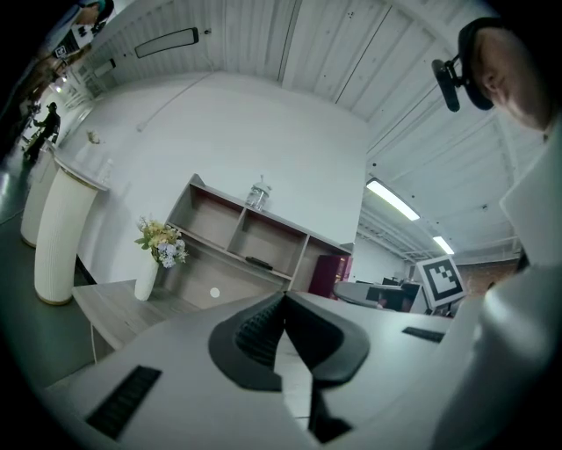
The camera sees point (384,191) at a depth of fifty-eight inches.
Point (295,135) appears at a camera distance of thirty-four inches.
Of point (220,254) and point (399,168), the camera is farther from point (399,168).
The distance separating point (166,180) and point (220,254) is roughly twenty-three inches.
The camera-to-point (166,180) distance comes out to twenty-five inches.
